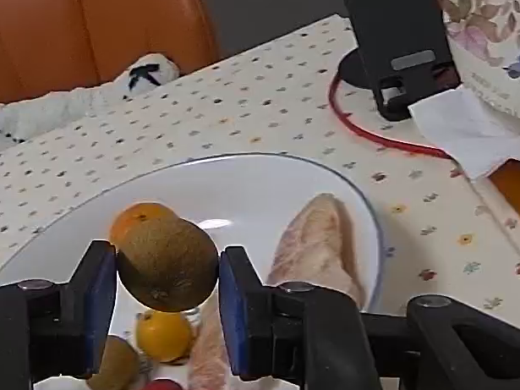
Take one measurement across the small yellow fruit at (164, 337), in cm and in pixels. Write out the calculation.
Actual size ≈ 2.6 cm
Opposite edges: (134, 337), (194, 337)
Apparent size = 194 - 134 = 60 px
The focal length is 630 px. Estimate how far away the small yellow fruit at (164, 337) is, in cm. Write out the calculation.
Depth = focal length * actual size / apparent size = 630 * 2.6 / 60 = 27.3 cm
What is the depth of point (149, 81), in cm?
76.1
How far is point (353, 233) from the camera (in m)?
0.256
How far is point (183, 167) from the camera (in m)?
0.353
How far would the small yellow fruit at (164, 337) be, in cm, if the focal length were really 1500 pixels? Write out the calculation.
Depth = focal length * actual size / apparent size = 1500 * 2.6 / 60 = 65.0 cm
